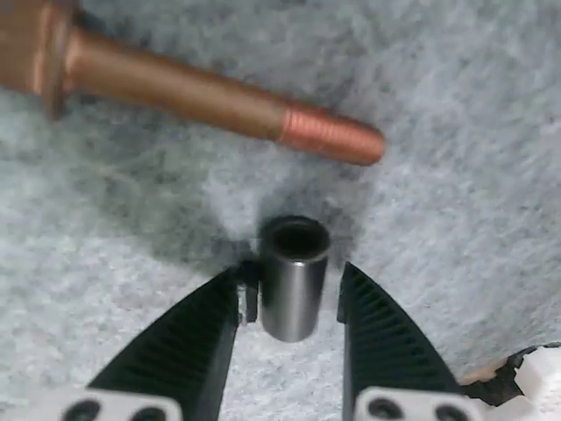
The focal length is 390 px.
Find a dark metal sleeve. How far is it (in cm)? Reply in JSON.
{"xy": [294, 281], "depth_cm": 9.8}
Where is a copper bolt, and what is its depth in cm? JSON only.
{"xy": [193, 93], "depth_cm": 7.6}
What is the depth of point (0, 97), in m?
0.078
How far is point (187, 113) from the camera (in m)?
0.078
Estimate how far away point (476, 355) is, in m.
0.190
